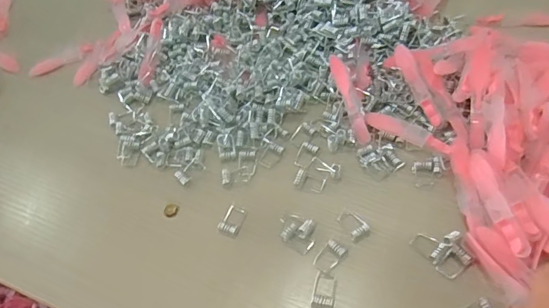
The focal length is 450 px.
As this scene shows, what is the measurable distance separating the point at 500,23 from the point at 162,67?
1.092 feet

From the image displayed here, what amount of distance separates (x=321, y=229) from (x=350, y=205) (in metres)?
0.030

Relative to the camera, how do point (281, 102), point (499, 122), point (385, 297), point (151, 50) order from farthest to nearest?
point (151, 50) → point (281, 102) → point (499, 122) → point (385, 297)

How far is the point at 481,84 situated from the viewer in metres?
0.348

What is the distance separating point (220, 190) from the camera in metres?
0.354

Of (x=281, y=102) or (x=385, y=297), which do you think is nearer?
(x=385, y=297)

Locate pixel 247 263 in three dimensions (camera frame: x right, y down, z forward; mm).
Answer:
(-19, 77, 320)

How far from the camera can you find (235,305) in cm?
30.3

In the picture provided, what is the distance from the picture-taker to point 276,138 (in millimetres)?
378

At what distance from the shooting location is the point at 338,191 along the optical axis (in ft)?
1.137

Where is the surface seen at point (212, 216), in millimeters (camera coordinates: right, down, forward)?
(-47, 47, 342)

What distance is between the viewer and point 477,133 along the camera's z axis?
347mm

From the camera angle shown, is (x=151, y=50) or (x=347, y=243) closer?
(x=347, y=243)

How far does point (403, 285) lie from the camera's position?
0.303m

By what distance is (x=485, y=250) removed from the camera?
0.301m

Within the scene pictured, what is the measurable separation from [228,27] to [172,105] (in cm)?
11.0

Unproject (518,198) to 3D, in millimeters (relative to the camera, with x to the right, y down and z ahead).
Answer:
(165, 30, 307)

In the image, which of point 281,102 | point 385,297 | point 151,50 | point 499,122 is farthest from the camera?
point 151,50

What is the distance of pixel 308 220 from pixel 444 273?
0.319 feet

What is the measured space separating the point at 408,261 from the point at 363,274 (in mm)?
32

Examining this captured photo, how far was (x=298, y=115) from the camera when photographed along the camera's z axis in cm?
39.6

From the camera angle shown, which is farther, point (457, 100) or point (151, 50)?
point (151, 50)

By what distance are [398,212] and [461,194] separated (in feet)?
0.151
